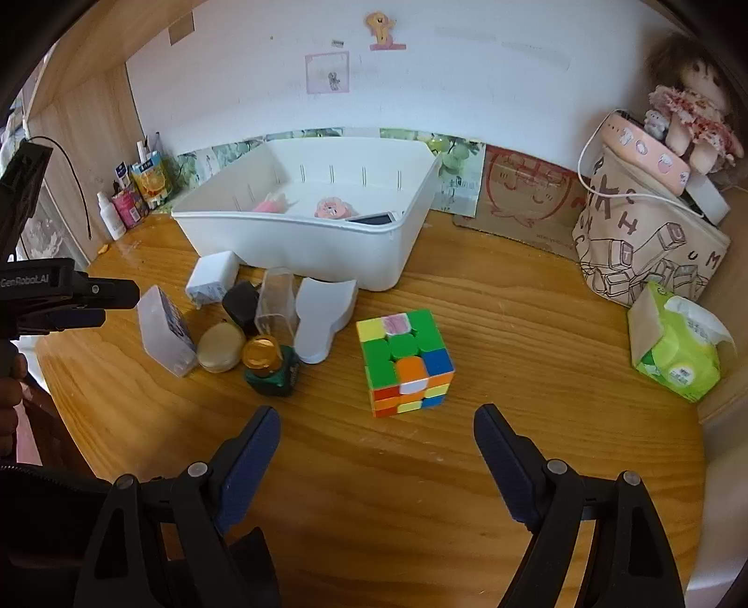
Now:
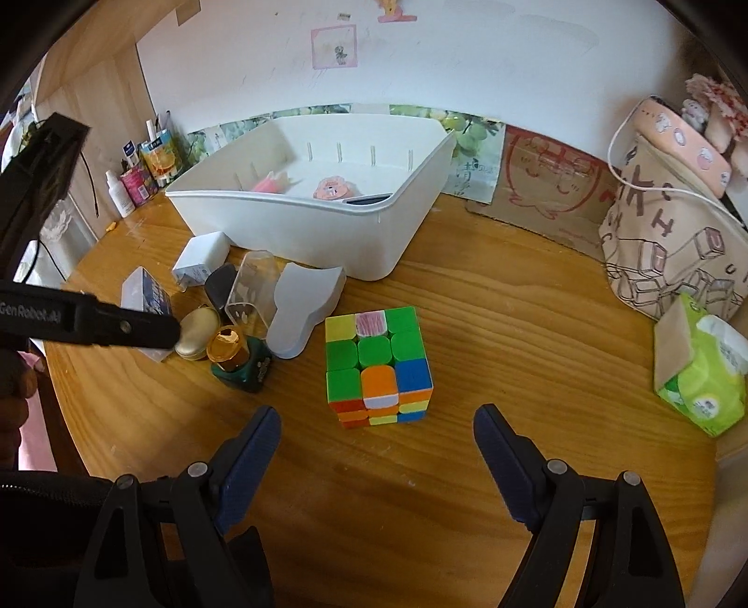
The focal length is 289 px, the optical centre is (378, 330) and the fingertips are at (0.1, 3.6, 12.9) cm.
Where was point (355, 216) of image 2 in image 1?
[369, 234]
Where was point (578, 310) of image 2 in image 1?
[559, 304]
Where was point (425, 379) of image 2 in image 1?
[448, 364]
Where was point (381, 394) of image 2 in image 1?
[414, 379]
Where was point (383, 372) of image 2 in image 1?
[413, 361]
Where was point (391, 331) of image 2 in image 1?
[415, 329]
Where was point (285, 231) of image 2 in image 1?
[298, 249]
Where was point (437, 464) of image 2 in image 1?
[459, 440]
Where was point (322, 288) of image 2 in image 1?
[341, 299]
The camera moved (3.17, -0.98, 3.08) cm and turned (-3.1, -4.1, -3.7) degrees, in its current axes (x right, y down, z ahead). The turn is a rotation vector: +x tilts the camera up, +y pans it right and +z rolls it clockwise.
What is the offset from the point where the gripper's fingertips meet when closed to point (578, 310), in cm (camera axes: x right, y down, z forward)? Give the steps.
In image 1: (559, 304)
Lens distortion: too large to triangulate
Depth ≈ 23.1 cm
Right of the camera ≈ 19.3 cm
Down from the camera ≈ -2.0 cm
Offset = (right, down, depth) − fingertips = (19.3, -2.0, 23.1) − (0.1, 3.6, 12.9) = (19.2, -5.6, 10.2) cm
Between the fingers? no
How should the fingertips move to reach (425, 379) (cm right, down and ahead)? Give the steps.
In image 1: (448, 364)
Lens distortion: small
Without the rotation = (448, 364) rotated by (3.1, 4.1, 3.7) degrees = (468, 354)
Disparity in x = 468 − 425 = 43 px
Pixels from centre = 468 − 378 = 90 px
Depth = (focal length × move right − pixels from centre × move ahead) ÷ disparity = (289 × 3.17 − 90 × 3.08) ÷ 43 = (916.13 − 277.2) ÷ 43 = 638.93 ÷ 43 = 14.9 cm
Right of the camera = (x − centre x) × depth ÷ focal length = (425 − 378) × 14.9 ÷ 289 = 2.4 cm
Down from the camera = (y − centre y) × depth ÷ focal length = (379 − 330) × 14.9 ÷ 289 = 2.5 cm
Offset = (right, down, depth) − fingertips = (2.4, 2.5, 14.9) − (0.1, 3.6, 12.9) = (2.3, -1.1, 2.0) cm
Between the fingers? no
